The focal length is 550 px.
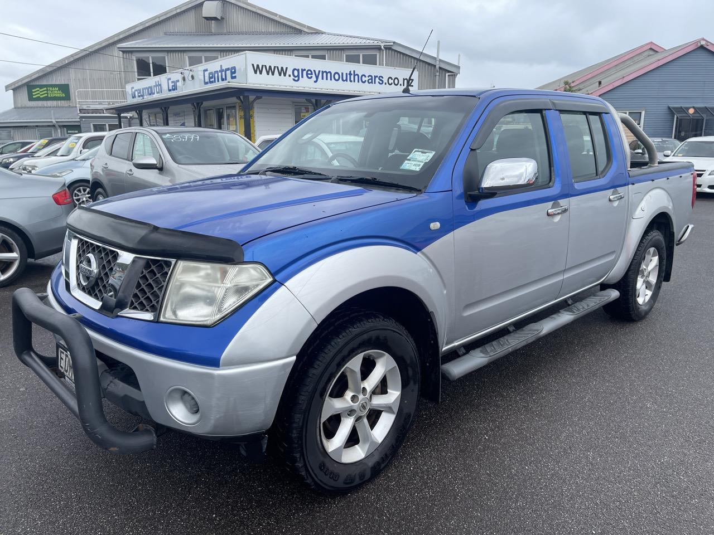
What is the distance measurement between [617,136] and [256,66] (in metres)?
16.2

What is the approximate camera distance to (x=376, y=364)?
98.0 inches

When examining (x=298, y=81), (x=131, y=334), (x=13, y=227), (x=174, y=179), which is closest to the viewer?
(x=131, y=334)

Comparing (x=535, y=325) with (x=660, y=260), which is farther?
(x=660, y=260)

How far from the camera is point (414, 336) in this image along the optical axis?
2.76m

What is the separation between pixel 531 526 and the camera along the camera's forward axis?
229 centimetres

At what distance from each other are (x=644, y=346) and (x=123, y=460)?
12.4ft

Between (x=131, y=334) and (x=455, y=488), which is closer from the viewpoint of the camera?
(x=131, y=334)

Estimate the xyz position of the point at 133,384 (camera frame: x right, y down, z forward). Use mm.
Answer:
(-881, 460, 2146)

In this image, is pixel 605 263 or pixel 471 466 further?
pixel 605 263

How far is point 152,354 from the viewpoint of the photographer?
78.5 inches

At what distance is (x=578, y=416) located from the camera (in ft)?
10.5

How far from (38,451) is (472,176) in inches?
104

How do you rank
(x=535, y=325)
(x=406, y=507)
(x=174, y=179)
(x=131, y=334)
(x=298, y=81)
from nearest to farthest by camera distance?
(x=131, y=334) < (x=406, y=507) < (x=535, y=325) < (x=174, y=179) < (x=298, y=81)

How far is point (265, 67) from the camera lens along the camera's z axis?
61.1 feet

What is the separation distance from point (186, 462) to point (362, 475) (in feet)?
2.99

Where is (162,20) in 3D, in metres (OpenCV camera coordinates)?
(-12.48, -15.88, 35.03)

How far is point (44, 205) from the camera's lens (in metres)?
6.03

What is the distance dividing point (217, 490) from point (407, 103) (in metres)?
2.40

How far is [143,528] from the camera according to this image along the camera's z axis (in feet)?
7.41

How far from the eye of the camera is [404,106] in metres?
3.34

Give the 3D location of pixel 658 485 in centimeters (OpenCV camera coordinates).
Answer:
(141, 102, 256)

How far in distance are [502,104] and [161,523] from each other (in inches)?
108
